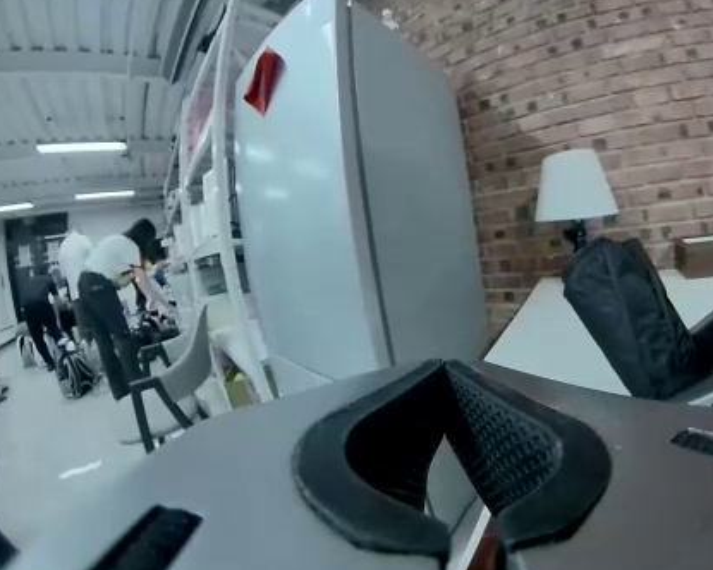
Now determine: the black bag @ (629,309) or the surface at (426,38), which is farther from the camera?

surface at (426,38)

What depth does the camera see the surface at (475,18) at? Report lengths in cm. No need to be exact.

57

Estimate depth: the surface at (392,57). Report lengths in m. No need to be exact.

0.47

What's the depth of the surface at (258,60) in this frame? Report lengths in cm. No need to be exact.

51

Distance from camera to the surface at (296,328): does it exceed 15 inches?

yes

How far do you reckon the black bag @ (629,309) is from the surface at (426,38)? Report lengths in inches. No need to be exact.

47

